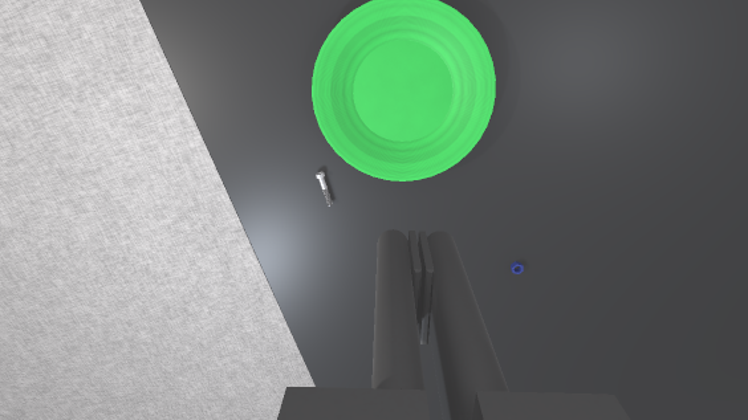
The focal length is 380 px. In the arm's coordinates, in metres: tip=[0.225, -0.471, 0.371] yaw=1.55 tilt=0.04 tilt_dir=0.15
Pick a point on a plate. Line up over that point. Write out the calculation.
Plate: at (403, 88)
Going straight down, the gripper lands at: (391, 96)
Offset right in the picture: about 0.012 m
Offset up in the picture: about 0.009 m
Picture right, in the arm's axes = (cos(yaw), sin(yaw)) = (cos(1.55), sin(1.55)) = (0.021, 1.000)
Picture up, in the arm's axes = (-sin(yaw), cos(yaw)) = (-1.000, 0.021)
Move = offset right * picture right + offset up * picture up = 0.012 * (0.021, 1.000) + 0.009 * (-1.000, 0.021) = (-0.009, 0.012) m
Goal = tip + move = (0.225, -0.471) + (-0.009, 0.012) = (0.216, -0.459) m
Distance to move = sqrt((-0.009)^2 + 0.012^2) = 0.015 m
Lined up to begin with (within 0.02 m)? 0.015 < 0.02, so yes
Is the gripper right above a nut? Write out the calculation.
Nut: at (516, 270)
Going straight down, the gripper lands at: (391, 96)
Offset right in the picture: about 0.159 m
Offset up in the picture: about -0.203 m
Picture right, in the arm's axes = (cos(yaw), sin(yaw)) = (cos(1.55), sin(1.55)) = (0.021, 1.000)
Picture up, in the arm's axes = (-sin(yaw), cos(yaw)) = (-1.000, 0.021)
Move = offset right * picture right + offset up * picture up = 0.159 * (0.021, 1.000) + (-0.203) * (-1.000, 0.021) = (0.206, 0.155) m
Goal = tip + move = (0.225, -0.471) + (0.206, 0.155) = (0.431, -0.316) m
Distance to move = sqrt(0.206^2 + 0.155^2) = 0.258 m
Lined up (within 0.02 m)? 0.258 >= 0.02, so no
